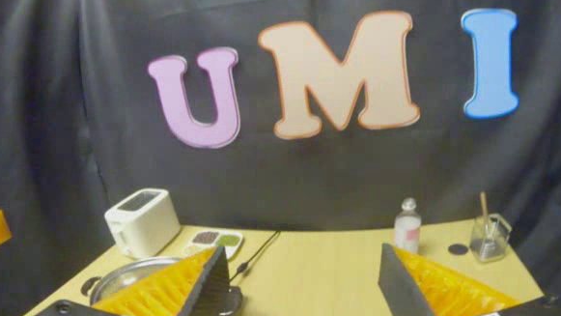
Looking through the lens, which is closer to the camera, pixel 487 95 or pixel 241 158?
pixel 487 95

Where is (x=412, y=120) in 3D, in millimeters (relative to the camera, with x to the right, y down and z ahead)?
(326, -100, 713)

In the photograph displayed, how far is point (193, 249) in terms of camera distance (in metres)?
0.82

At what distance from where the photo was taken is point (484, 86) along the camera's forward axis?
636 mm

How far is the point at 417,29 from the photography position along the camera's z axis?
63.2 cm

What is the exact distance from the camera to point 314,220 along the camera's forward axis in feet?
2.90

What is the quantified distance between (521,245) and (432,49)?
0.77 m

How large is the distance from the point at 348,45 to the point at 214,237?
0.70 m

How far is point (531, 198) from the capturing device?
69.6 centimetres

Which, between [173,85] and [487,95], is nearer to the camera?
[487,95]

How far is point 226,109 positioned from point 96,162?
1.909 ft

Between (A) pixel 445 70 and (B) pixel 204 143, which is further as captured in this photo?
(B) pixel 204 143

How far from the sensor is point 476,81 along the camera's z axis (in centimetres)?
63.8

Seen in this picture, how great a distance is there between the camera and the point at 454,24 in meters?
0.60

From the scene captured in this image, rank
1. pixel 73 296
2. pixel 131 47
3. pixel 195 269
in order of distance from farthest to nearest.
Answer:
pixel 131 47 → pixel 73 296 → pixel 195 269

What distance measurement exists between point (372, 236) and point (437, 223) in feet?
0.65

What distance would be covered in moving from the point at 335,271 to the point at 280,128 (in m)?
0.43

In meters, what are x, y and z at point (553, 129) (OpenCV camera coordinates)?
(0.753, -0.059, 0.613)

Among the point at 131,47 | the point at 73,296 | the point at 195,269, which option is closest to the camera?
the point at 195,269

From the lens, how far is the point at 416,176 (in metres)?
0.76

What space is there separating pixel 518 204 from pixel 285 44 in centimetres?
84.1

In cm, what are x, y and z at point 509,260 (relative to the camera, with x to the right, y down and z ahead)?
(52.6, 29.9, 55.4)

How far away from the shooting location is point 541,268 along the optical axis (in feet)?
2.36
